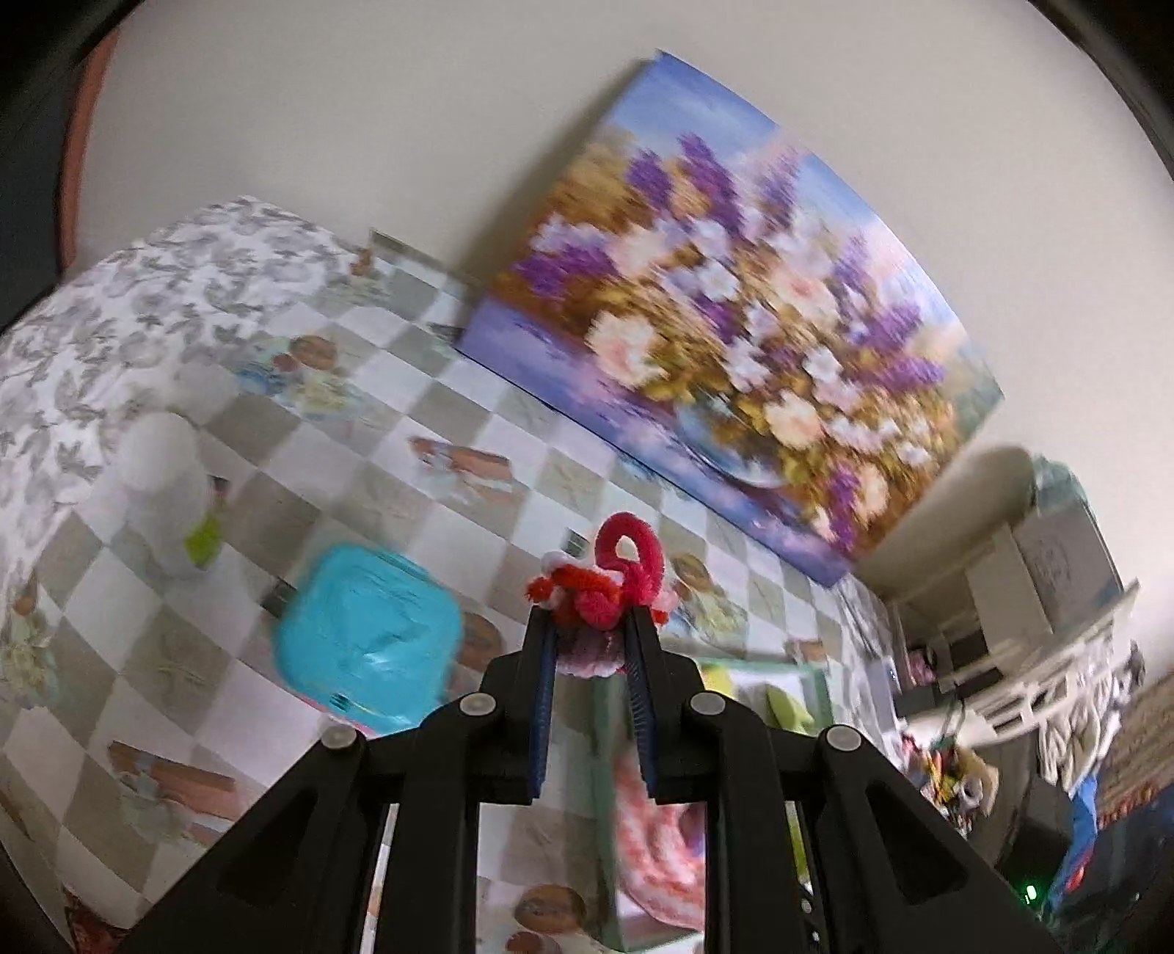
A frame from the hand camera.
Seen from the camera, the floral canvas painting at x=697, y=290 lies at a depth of 39.7cm.
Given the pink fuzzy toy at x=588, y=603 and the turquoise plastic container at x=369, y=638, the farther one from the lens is the turquoise plastic container.
